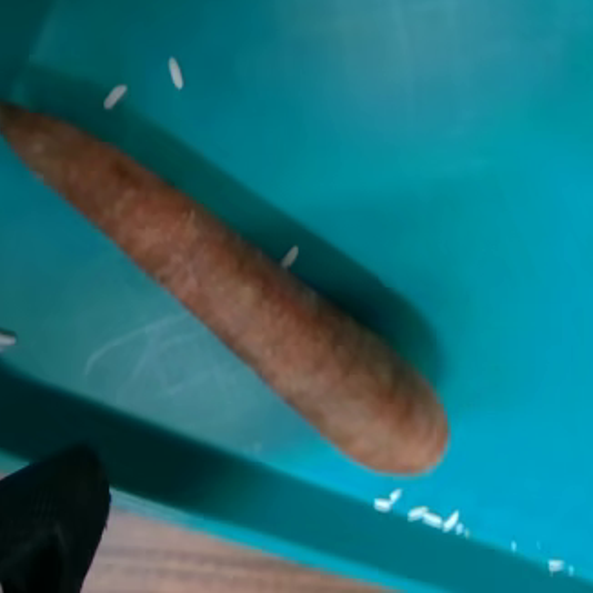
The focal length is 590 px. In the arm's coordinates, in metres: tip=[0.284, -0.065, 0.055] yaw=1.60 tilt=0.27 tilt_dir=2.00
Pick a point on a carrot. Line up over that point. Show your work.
Carrot: pixel (319, 357)
Where the gripper would land: (329, 355)
Gap right in the image: about -0.002 m
Gap up in the image: about 0.000 m
Image right, in the arm's axes = (cos(yaw), sin(yaw)) = (cos(1.60), sin(1.60)) = (-0.029, 1.000)
Image up, in the arm's axes = (-sin(yaw), cos(yaw)) = (-1.000, -0.029)
Move = gap right * image right + gap up * image up = -0.002 * (-0.029, 1.000) + 0.000 * (-1.000, -0.029) = (0.000, -0.002) m
Target = tip + move = (0.284, -0.065) + (0.000, -0.002) = (0.284, -0.067) m
Distance to move = sqrt(0.000^2 + (-0.002)^2) = 0.002 m
Already lined up (within 0.02 m)? 0.002 < 0.02, so yes
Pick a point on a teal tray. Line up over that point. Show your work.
Teal tray: pixel (590, 146)
Where the gripper would land: (329, 355)
Gap right in the image: about 0.072 m
Gap up in the image: about 0.042 m
Image right, in the arm's axes = (cos(yaw), sin(yaw)) = (cos(1.60), sin(1.60)) = (-0.029, 1.000)
Image up, in the arm's axes = (-sin(yaw), cos(yaw)) = (-1.000, -0.029)
Move = gap right * image right + gap up * image up = 0.072 * (-0.029, 1.000) + 0.042 * (-1.000, -0.029) = (-0.044, 0.071) m
Target = tip + move = (0.284, -0.065) + (-0.044, 0.071) = (0.240, 0.006) m
Distance to move = sqrt((-0.044)^2 + 0.071^2) = 0.084 m
Already lined up (within 0.02 m)? 0.084 >= 0.02, so no
